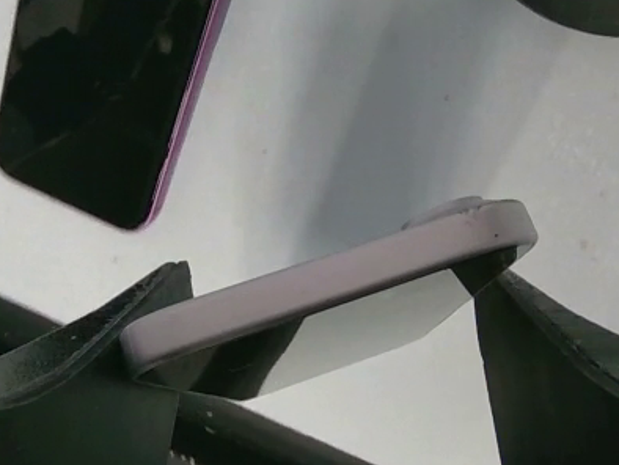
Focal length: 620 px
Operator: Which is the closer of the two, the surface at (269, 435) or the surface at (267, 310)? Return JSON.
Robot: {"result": "surface at (267, 310)"}
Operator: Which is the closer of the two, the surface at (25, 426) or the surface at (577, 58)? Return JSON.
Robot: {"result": "surface at (25, 426)"}
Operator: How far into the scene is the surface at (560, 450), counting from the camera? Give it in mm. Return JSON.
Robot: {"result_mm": 93}
